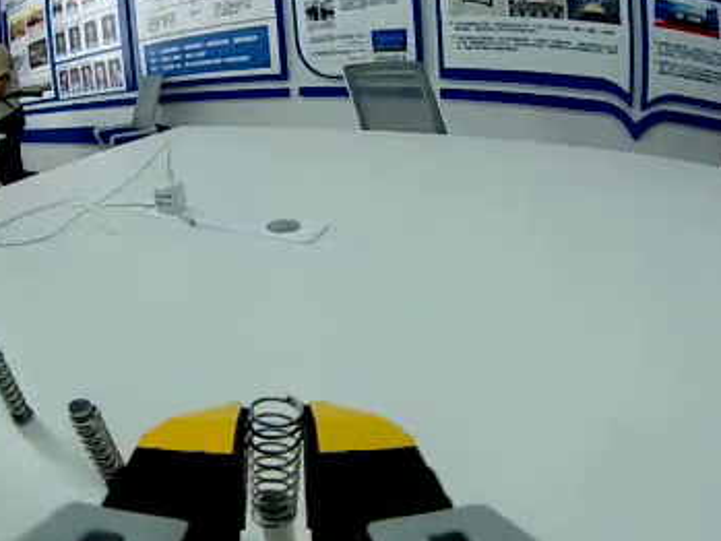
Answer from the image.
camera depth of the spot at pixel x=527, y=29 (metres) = 1.67
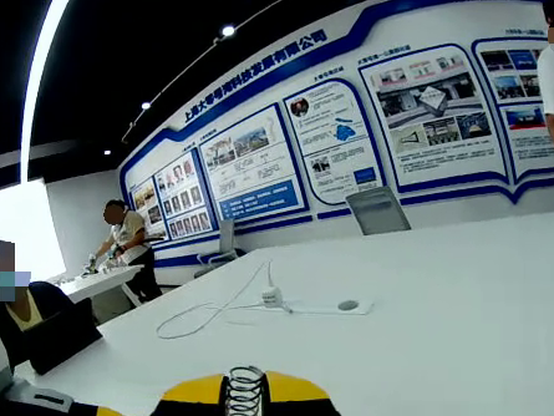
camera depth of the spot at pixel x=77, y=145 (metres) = 3.33
